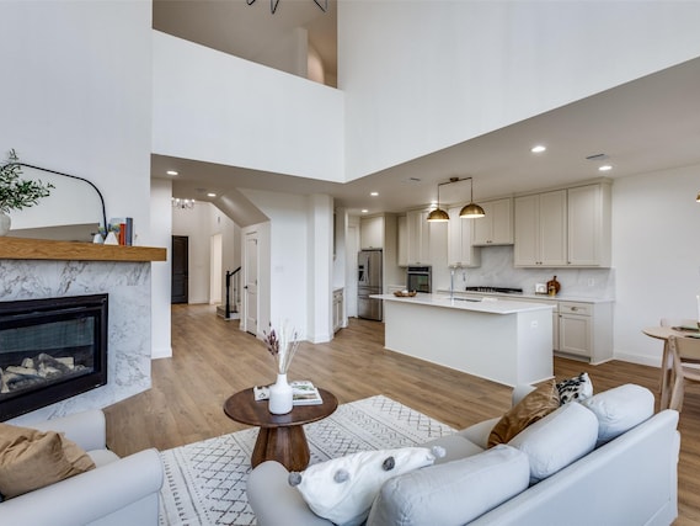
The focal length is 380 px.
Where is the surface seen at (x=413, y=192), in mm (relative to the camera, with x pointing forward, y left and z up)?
(6553, -1101, 1203)

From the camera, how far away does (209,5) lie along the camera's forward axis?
614 centimetres

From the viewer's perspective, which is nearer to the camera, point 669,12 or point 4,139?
point 669,12

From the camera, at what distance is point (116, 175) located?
3878 mm

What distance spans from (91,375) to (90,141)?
2.21 metres

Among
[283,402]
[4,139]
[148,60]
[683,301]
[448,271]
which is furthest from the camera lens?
[448,271]

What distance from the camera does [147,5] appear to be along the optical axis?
4074mm

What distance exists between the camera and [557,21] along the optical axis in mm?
2976

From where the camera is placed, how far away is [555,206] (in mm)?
5874

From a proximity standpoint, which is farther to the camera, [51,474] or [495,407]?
[495,407]

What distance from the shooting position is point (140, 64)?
13.3 ft

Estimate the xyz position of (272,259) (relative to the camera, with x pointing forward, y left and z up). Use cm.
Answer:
(648, 131, 6)

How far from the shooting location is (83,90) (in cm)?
365

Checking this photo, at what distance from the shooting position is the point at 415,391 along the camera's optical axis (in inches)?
161

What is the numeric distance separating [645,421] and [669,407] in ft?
7.62

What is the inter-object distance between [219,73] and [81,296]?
295 centimetres

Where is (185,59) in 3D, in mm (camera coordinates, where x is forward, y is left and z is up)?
(4401, 1892, 2332)

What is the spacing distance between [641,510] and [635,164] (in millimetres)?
4398

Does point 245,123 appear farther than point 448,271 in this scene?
No

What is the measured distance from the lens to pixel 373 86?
5.03m

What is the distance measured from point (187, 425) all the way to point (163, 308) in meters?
2.67

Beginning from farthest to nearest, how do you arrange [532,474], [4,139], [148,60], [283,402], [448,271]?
[448,271]
[148,60]
[4,139]
[283,402]
[532,474]

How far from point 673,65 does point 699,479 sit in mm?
2631
